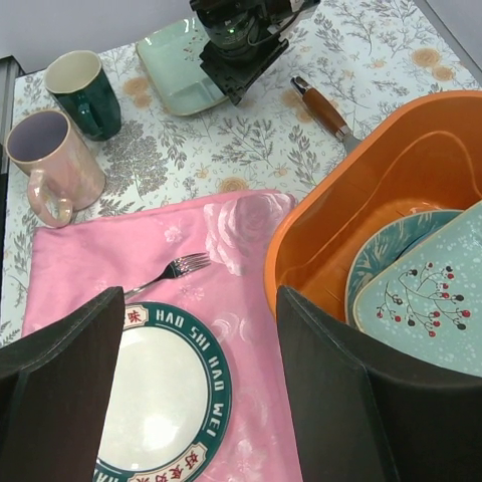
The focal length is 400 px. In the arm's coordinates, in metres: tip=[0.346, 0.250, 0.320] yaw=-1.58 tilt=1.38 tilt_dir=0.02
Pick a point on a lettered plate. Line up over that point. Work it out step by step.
Lettered plate: at (170, 402)
Going straight down, the gripper lands at: (249, 402)
Gap right in the picture: about -0.083 m
Gap up in the picture: about 0.002 m
Picture right, in the arm's axes = (cos(yaw), sin(yaw)) = (cos(-1.58), sin(-1.58)) = (-0.009, -1.000)
Picture up, in the arm's axes = (-sin(yaw), cos(yaw)) = (1.000, -0.009)
Move = gap right * picture right + gap up * picture up = -0.083 * (-0.009, -1.000) + 0.002 * (1.000, -0.009) = (0.003, 0.083) m
New position = tip + move = (0.346, 0.250) + (0.003, 0.083) = (0.349, 0.333) m
Length of the move = sqrt(0.003^2 + 0.083^2) = 0.083 m
Lined up to begin with (within 0.02 m)? 0.083 >= 0.02, so no
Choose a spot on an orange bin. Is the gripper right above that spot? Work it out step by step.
Orange bin: at (447, 150)
Going straight down, the gripper lands at: (249, 402)
Gap right in the picture: about 0.209 m
Gap up in the picture: about 0.210 m
Picture right, in the arm's axes = (cos(yaw), sin(yaw)) = (cos(-1.58), sin(-1.58)) = (-0.009, -1.000)
Picture up, in the arm's axes = (-sin(yaw), cos(yaw)) = (1.000, -0.009)
Move = gap right * picture right + gap up * picture up = 0.209 * (-0.009, -1.000) + 0.210 * (1.000, -0.009) = (0.208, -0.211) m
New position = tip + move = (0.346, 0.250) + (0.208, -0.211) = (0.554, 0.039) m
Length of the move = sqrt(0.208^2 + (-0.211)^2) = 0.296 m
Lined up (within 0.02 m)? 0.296 >= 0.02, so no
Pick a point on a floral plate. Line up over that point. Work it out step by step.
Floral plate: at (447, 305)
Going straight down, the gripper lands at: (249, 402)
Gap right in the picture: about 0.170 m
Gap up in the picture: about 0.058 m
Picture right, in the arm's axes = (cos(yaw), sin(yaw)) = (cos(-1.58), sin(-1.58)) = (-0.009, -1.000)
Picture up, in the arm's axes = (-sin(yaw), cos(yaw)) = (1.000, -0.009)
Move = gap right * picture right + gap up * picture up = 0.170 * (-0.009, -1.000) + 0.058 * (1.000, -0.009) = (0.056, -0.171) m
New position = tip + move = (0.346, 0.250) + (0.056, -0.171) = (0.402, 0.079) m
Length of the move = sqrt(0.056^2 + (-0.171)^2) = 0.180 m
Lined up to begin with (within 0.02 m)? 0.180 >= 0.02, so no
